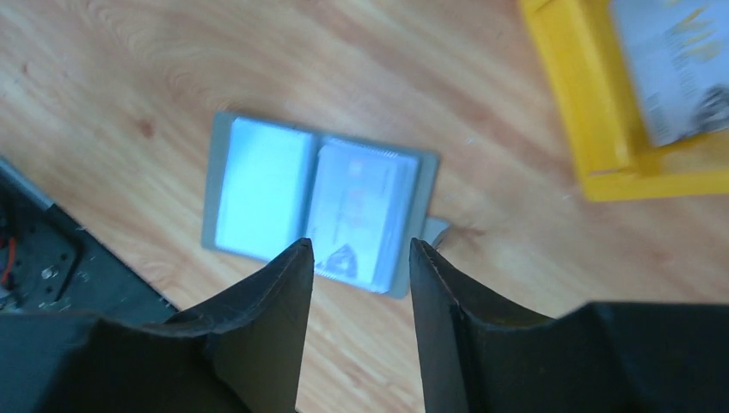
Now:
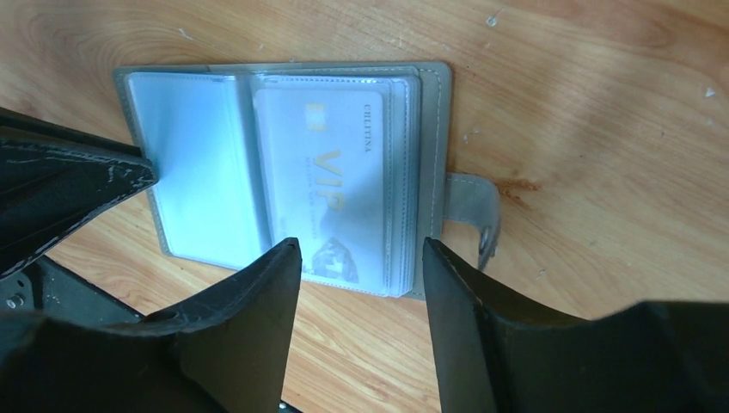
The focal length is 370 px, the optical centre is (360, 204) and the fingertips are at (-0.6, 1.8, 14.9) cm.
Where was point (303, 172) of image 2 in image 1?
[337, 200]
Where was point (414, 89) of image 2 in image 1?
[418, 165]
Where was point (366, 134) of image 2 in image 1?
[383, 185]
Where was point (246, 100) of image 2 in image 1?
[314, 150]
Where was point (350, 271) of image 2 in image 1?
[352, 269]
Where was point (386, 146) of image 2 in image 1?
[394, 194]
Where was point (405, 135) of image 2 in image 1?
[407, 189]
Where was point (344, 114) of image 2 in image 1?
[374, 170]
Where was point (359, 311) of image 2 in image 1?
[352, 305]
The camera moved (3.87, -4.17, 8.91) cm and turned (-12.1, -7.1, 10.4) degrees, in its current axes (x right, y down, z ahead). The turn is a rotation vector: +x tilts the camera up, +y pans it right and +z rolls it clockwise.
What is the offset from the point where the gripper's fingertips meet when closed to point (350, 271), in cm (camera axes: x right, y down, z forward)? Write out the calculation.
Match in image 1: (352, 269)
Lens distortion: small
Corrected for the turn = (352, 269) rotated by (12.1, 7.1, -10.4) degrees = (402, 187)
Disparity in y = 187 - 271 = -84 px
Pixels from centre = 187 - 204 = -17 px
Depth = (focal length × move down - pixels from centre × move ahead) / disparity = (370 × (-4.17) - (-17) × 8.91) / (-84) = (-1542.9 - (-151.47)) / (-84) = -1391.43 / (-84) = 16.6 cm
Right of the camera = (x - centre x) × depth / focal length = (350 - 360) × 16.6 / 370 = -0.4 cm
Down from the camera = (y - centre y) × depth / focal length = (271 - 204) × 16.6 / 370 = 3.0 cm
Offset = (right, down, depth) - fingertips = (-0.4, 3.0, 16.6) - (-0.6, 1.8, 14.9) = (0.2, 1.2, 1.7) cm
Between the fingers? no
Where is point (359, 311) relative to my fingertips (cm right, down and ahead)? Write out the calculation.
Match in image 1: (352, 305)
Lens distortion: small
Corrected for the turn = (352, 305) rotated by (12.1, 7.1, -10.4) degrees = (408, 221)
Disparity in y = 221 - 311 = -90 px
Pixels from centre = 221 - 204 = 17 px
Depth = (focal length × move down - pixels from centre × move ahead) / disparity = (370 × (-4.17) - 17 × 8.91) / (-90) = (-1542.9 - 151.47) / (-90) = -1694.37 / (-90) = 18.8 cm
Right of the camera = (x - centre x) × depth / focal length = (359 - 360) × 18.8 / 370 = -0.1 cm
Down from the camera = (y - centre y) × depth / focal length = (311 - 204) × 18.8 / 370 = 5.4 cm
Offset = (right, down, depth) - fingertips = (-0.1, 5.4, 18.8) - (-0.6, 1.8, 14.9) = (0.5, 3.6, 3.9) cm
Between the fingers? no
